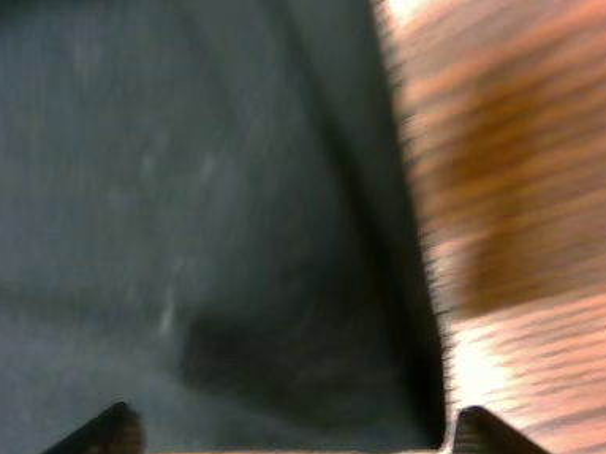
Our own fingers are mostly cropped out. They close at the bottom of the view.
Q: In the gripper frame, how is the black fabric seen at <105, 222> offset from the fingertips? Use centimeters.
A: The hand-frame displacement from the fingertips to the black fabric seen at <105, 222> is 4.8 centimeters left, 2.3 centimeters up and 4.7 centimeters forward.
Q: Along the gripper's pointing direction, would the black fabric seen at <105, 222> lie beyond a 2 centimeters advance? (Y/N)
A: Y
